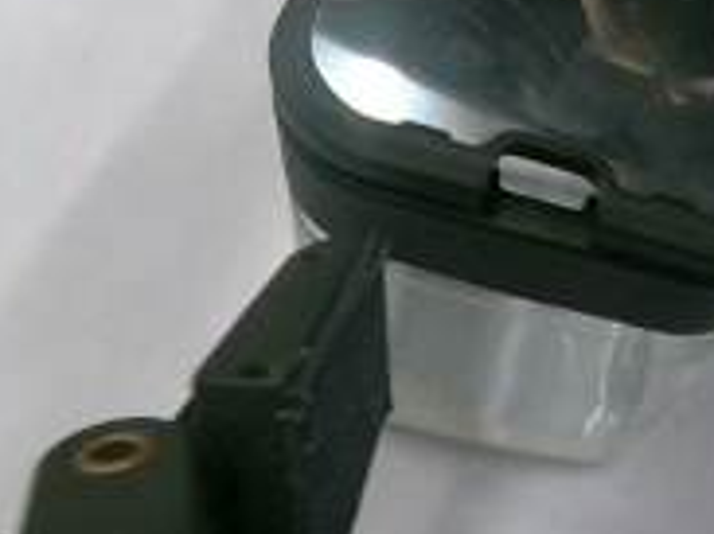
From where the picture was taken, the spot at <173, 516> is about 6.4 cm away.
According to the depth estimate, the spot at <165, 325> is 18.6 cm from the camera.
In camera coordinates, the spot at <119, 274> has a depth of 19.2 cm.
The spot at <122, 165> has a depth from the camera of 20.5 cm.
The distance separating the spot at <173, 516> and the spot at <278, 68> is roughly 6.4 cm.
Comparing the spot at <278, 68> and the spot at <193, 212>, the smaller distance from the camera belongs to the spot at <278, 68>.
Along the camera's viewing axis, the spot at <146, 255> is 19.4 cm out.
